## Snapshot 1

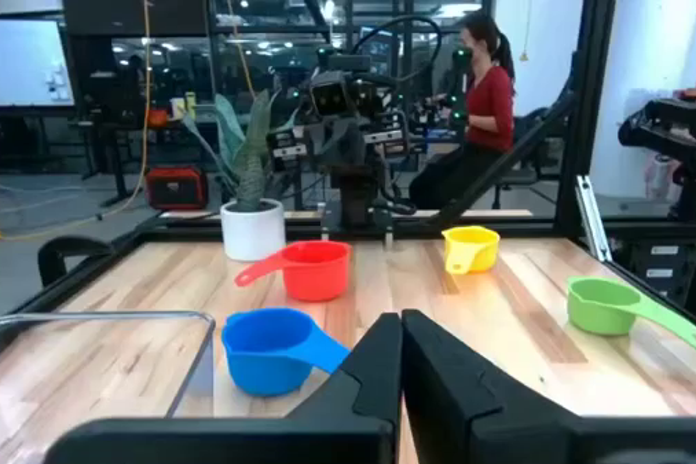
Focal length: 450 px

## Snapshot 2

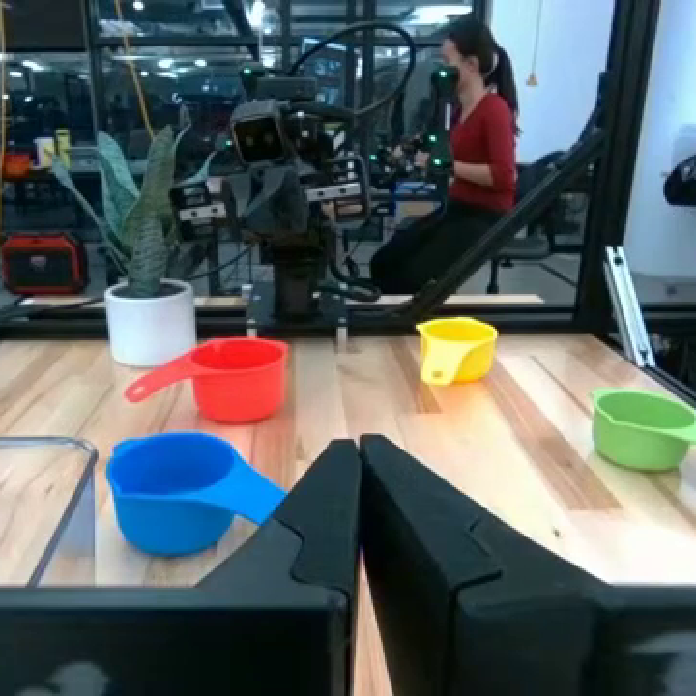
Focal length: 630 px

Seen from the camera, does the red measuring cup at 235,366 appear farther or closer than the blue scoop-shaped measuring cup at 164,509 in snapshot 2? farther
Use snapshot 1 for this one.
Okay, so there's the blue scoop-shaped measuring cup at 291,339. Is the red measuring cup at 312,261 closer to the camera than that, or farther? farther
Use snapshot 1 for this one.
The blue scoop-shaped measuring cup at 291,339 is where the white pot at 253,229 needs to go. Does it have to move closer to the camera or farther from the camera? closer
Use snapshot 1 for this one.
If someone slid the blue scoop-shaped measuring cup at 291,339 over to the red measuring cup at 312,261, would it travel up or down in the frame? up
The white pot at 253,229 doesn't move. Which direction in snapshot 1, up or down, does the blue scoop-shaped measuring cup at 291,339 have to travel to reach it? up
